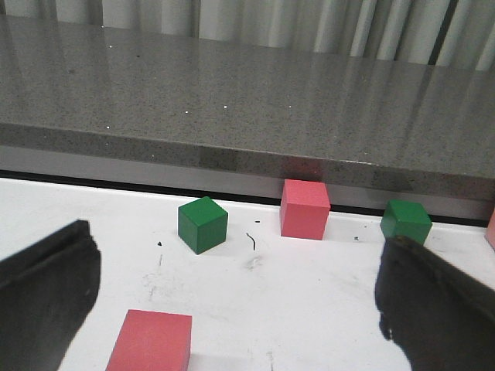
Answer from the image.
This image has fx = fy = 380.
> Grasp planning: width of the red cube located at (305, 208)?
6.6 cm
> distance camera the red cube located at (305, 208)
50.9 cm
